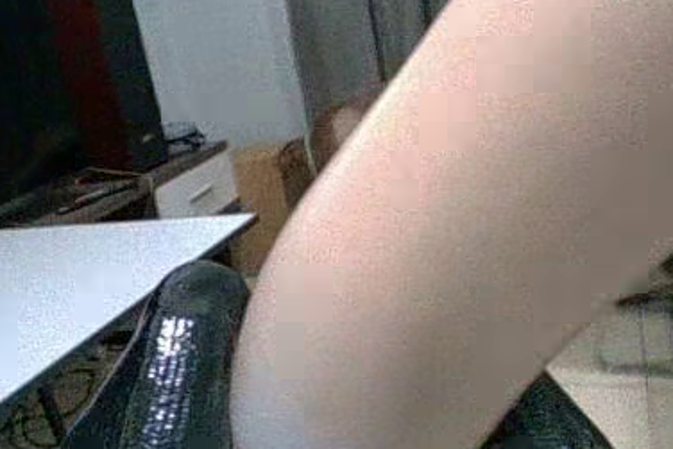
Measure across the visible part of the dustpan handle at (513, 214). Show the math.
Real size: about 2.5 cm
Edges: (371, 108), (621, 295)
Size in the image = sqrt((621 - 371)^2 + (295 - 108)^2) = 312 px
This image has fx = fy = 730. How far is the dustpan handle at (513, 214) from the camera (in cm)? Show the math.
Distance = focal length * real size / size in the image = 730 * 2.5 / 312 = 5.8 cm
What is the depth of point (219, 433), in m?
0.06
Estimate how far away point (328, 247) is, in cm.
6.0
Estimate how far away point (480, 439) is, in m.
0.06
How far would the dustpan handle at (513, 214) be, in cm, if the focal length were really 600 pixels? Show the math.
Distance = focal length * real size / size in the image = 600 * 2.5 / 312 = 4.8 cm
